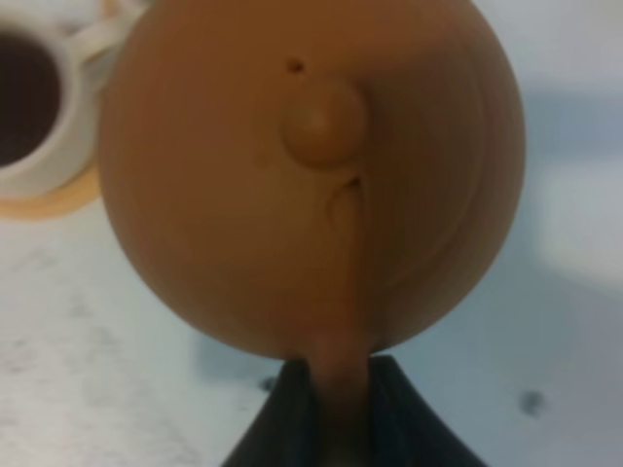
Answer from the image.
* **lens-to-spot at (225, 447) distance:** 20.2 centimeters
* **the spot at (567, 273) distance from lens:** 22.5 centimeters
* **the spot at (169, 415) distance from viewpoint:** 19.8 centimeters
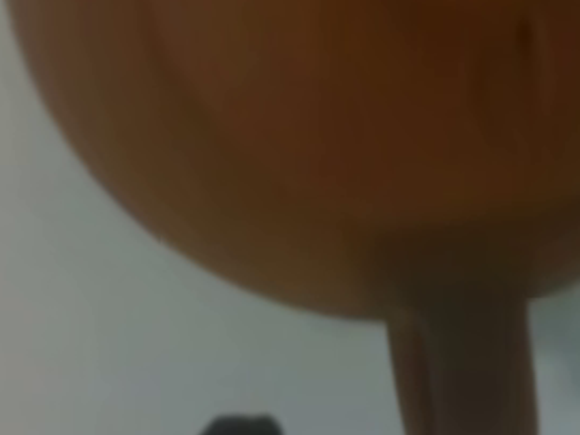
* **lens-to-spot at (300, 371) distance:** 20.3 centimeters
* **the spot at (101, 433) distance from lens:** 20.6 centimeters
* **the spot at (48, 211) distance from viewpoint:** 19.6 centimeters
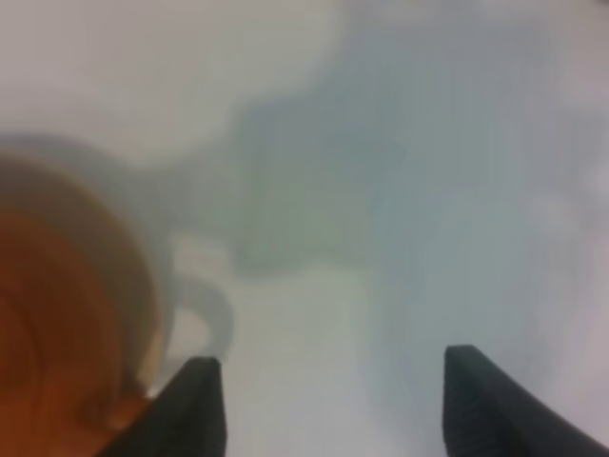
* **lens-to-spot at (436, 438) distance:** 23.7 centimeters
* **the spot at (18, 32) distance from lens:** 18.3 centimeters
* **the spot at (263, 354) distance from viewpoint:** 21.5 centimeters
